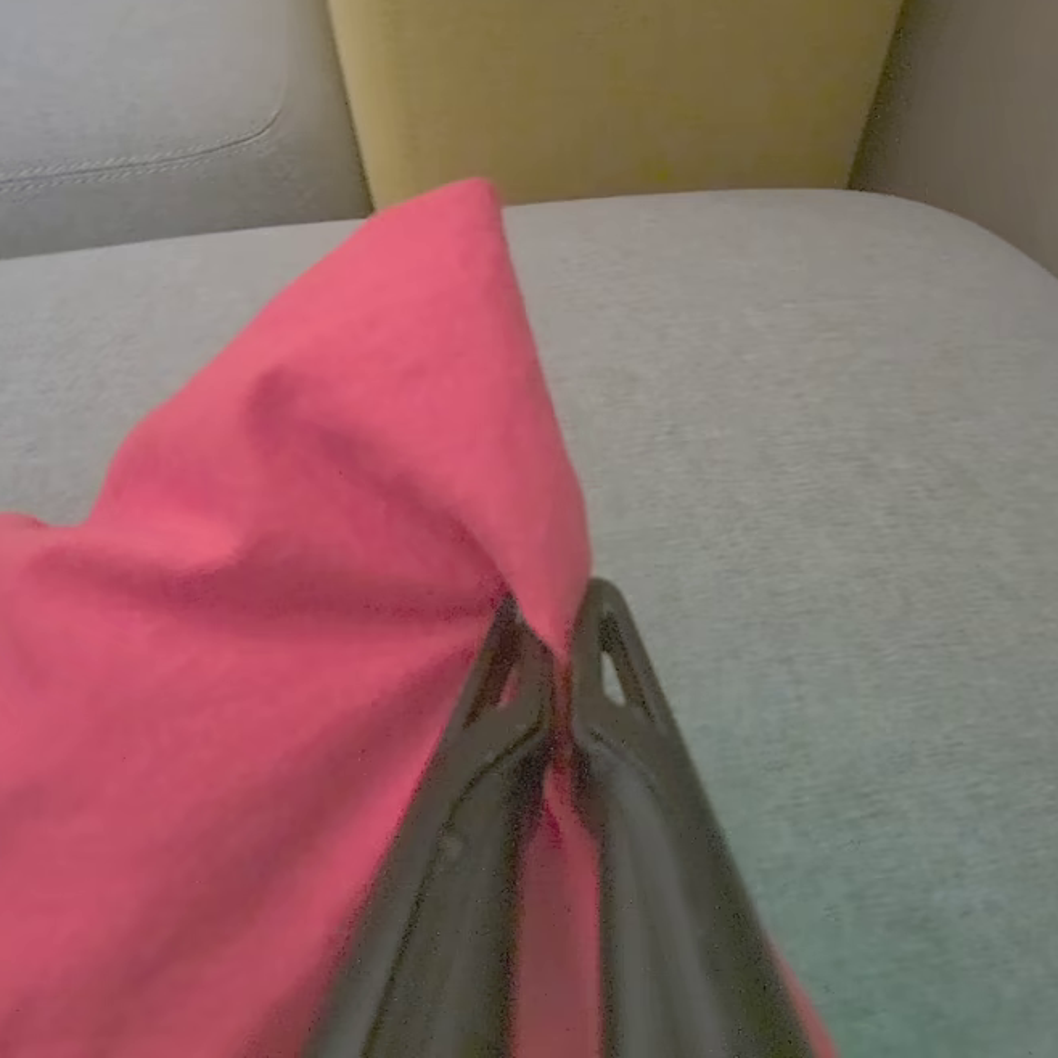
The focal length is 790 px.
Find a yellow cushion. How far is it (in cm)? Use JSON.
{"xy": [605, 47], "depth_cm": 40.4}
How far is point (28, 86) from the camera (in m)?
0.467
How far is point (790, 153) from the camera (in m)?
0.476
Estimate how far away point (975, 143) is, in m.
0.432
